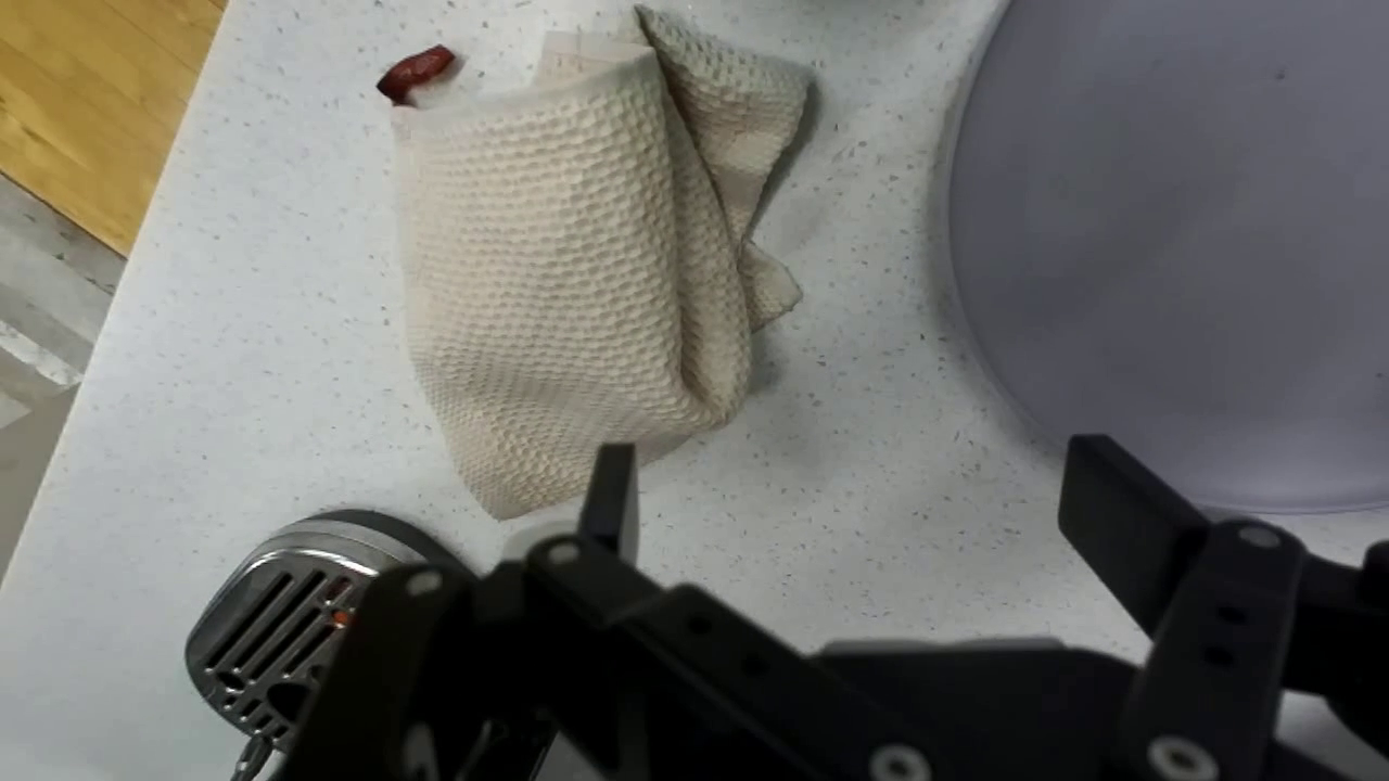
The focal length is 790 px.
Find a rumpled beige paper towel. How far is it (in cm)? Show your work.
Position in the image: (552, 272)
Opposite edges: (540, 49), (700, 433)
Size in the image = sqrt((700 - 540)**2 + (433 - 49)**2) = 416 px
Real size ~ 14.2 cm
Distance = focal length * real size / size in the image = 790 * 14.2 / 416 = 27.0 cm
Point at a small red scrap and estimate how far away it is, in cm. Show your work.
Position in the image: (417, 73)
Opposite edges: (388, 98), (443, 46)
Size in the image = sqrt((443 - 388)**2 + (98 - 46)**2) = 76 px
Real size ~ 2.8 cm
Distance = focal length * real size / size in the image = 790 * 2.8 / 76 = 29.1 cm
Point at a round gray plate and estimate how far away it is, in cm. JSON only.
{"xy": [1171, 239], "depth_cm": 28.0}
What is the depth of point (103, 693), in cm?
55.9
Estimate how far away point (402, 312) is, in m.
0.354
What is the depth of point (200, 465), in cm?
42.5
